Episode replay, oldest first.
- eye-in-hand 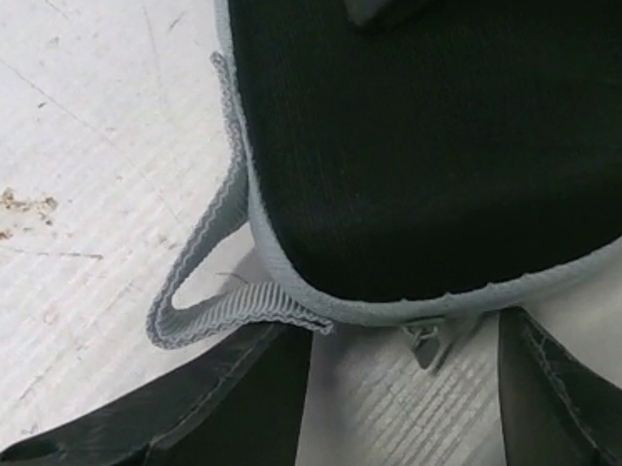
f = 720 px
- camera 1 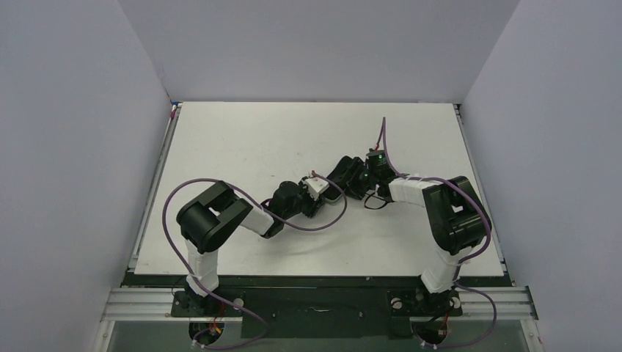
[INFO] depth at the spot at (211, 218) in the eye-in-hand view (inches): 6
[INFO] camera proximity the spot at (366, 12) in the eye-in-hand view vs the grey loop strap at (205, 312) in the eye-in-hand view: spot at (366, 12) in the eye-in-hand view
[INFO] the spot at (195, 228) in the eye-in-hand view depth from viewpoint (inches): 7
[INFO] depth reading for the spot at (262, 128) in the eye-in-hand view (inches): 5
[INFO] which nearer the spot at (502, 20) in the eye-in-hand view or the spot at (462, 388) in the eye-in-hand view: spot at (502, 20) in the eye-in-hand view
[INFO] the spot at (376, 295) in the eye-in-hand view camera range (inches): 5
